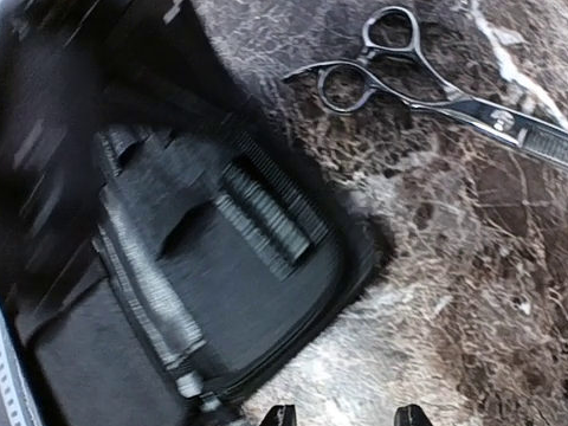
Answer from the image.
Q1. how to center the jaws on the silver scissors seen at (522, 133)? left or right, up or down, how much
Give it in inches. Count right and down as positive.
A1. [2.7, -2.2]

Q2. Compute the distance along the gripper's forward axis from the finger tips to the silver scissors seen at (522, 133). Give it in inches.
A2. 3.2

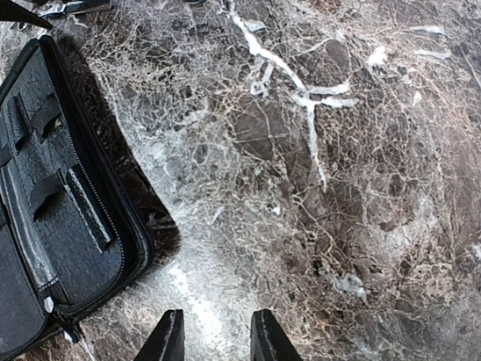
Q3. how to center the jaws on the scissors seen at (81, 6)? left or right, up or down, how much
Give it in inches. Positive means right and down.
A3. [-4.7, -4.8]

Q4. Compute the distance along the gripper's forward axis from the finger tips to the scissors seen at (81, 6). Give it in inches.
A4. 7.7

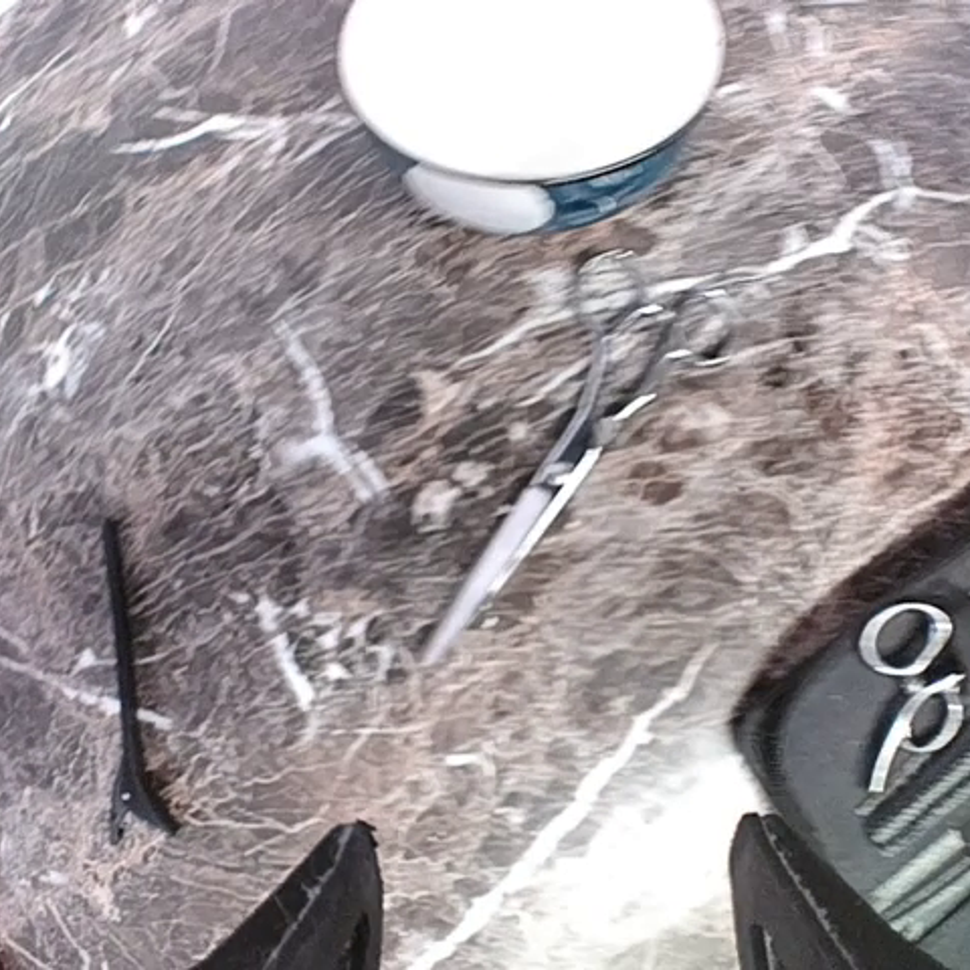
Q5. how to center the jaws on the scissors seen at (593, 433)? left or right, up or down, how much
Give it in inches. Count right and down as positive.
A5. [0.5, -0.5]

Q6. Compute the distance along the gripper's forward axis from the finger tips to the scissors seen at (593, 433). Give it in inches.
A6. 5.7

